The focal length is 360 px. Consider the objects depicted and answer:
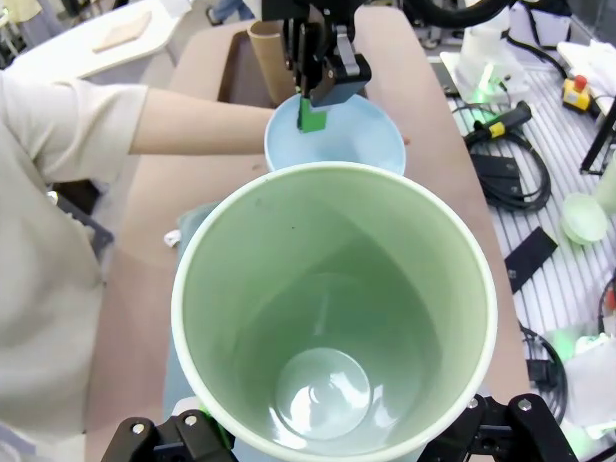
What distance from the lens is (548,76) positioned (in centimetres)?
87.4

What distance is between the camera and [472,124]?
0.796 metres

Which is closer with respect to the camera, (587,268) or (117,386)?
(117,386)

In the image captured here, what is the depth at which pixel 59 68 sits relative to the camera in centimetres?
104.8

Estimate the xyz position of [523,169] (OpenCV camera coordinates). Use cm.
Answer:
(47.8, -13.8, 70.4)

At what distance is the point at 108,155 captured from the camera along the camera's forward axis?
1.293ft

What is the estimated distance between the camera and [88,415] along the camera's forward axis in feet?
1.323

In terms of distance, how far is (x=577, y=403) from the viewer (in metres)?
0.406

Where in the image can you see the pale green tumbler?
[333, 311]

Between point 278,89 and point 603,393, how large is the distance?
73.2 centimetres

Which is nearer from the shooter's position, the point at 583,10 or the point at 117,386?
the point at 117,386

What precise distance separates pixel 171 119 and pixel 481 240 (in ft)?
1.443

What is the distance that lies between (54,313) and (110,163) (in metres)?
0.212

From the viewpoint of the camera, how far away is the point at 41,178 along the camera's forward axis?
1.239ft

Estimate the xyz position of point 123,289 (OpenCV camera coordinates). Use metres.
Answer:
(-0.282, 0.089, 0.504)

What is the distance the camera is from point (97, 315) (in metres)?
0.487

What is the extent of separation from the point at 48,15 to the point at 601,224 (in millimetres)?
3857

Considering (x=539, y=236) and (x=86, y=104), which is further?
(x=539, y=236)
